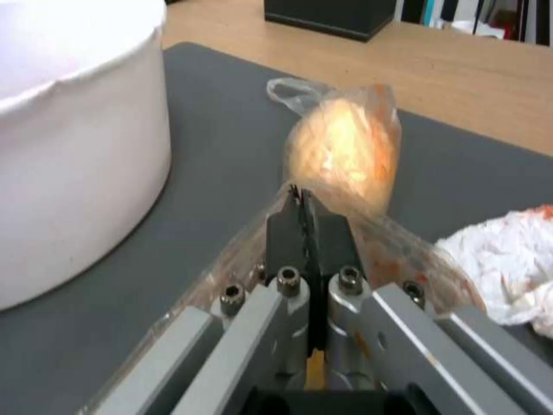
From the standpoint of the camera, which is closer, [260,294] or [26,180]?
[260,294]

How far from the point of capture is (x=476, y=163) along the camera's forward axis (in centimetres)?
23.2

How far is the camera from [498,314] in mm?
140

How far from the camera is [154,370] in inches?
2.42

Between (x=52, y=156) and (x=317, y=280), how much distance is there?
0.134 m

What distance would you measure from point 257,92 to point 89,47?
6.65 inches

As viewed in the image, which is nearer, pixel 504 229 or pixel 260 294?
pixel 260 294

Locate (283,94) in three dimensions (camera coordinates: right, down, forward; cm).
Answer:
(0.8, -9.6, 32.3)

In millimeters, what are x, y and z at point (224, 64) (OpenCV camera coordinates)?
(-73, -146, 387)

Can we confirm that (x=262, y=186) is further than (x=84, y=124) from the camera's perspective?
Yes

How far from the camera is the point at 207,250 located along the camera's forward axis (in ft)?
0.619

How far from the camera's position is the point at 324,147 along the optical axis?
0.179 m

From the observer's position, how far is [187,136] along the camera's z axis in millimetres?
276

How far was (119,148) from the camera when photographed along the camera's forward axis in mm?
165

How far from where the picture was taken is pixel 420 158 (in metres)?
0.239

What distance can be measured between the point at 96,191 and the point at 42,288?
55 mm

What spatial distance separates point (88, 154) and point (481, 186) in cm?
26.9

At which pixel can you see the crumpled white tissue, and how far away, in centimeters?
(507, 260), 15.2 centimeters
